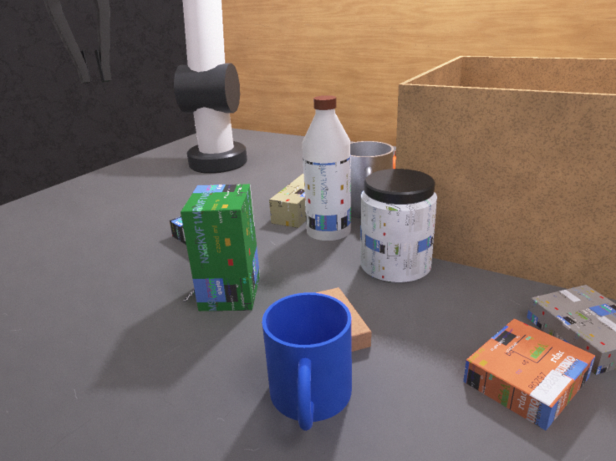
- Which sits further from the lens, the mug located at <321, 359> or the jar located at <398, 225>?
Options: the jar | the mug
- the jar
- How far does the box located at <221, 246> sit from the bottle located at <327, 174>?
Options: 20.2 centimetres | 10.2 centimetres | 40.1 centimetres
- 20.2 centimetres
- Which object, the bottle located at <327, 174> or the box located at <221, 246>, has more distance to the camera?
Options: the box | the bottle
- the bottle
